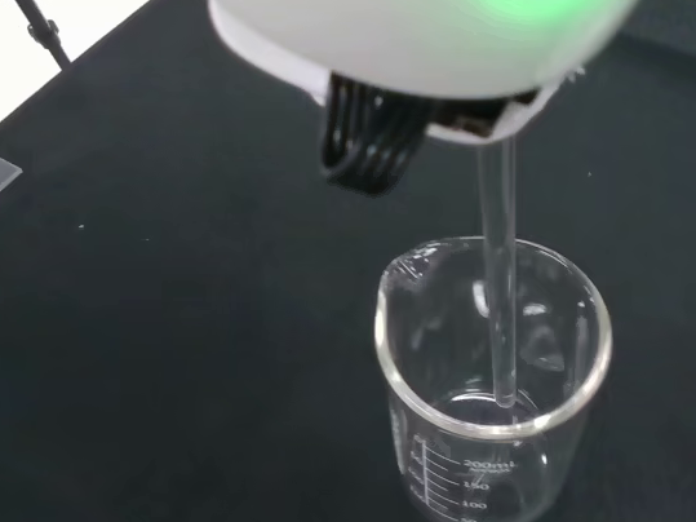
**Where in the image can you see any rod?**
(x=500, y=290)

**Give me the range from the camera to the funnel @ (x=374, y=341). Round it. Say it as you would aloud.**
Not in this picture.

**Tell me if the spot at pixel (x=180, y=107) is beyond 600 millimetres from the camera. (Y/N)**
N.

